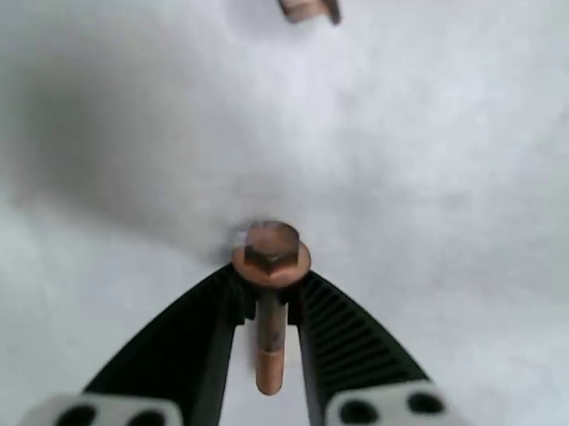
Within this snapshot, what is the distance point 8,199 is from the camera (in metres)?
0.138

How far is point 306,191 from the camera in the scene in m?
0.127

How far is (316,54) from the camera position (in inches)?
4.21

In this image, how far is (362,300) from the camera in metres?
0.148

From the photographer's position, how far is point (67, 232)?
143mm

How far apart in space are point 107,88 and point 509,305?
147mm

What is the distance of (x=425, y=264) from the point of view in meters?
0.138

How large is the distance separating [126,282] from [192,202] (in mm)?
45

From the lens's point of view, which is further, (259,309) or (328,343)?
(259,309)

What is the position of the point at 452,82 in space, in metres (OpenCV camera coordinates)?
(0.044, -0.034, 0.108)

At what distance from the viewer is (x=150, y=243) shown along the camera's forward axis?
0.142 meters

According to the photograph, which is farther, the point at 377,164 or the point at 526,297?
the point at 526,297

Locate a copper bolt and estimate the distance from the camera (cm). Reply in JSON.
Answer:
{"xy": [270, 260], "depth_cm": 11.6}

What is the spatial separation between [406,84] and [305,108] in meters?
0.027

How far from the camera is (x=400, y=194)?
4.92 inches

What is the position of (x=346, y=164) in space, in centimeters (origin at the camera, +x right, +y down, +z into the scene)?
(1.8, -1.4, 12.1)

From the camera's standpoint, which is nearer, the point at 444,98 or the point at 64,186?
the point at 444,98

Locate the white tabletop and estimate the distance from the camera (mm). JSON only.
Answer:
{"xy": [432, 159], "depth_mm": 119}

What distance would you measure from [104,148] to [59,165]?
17mm
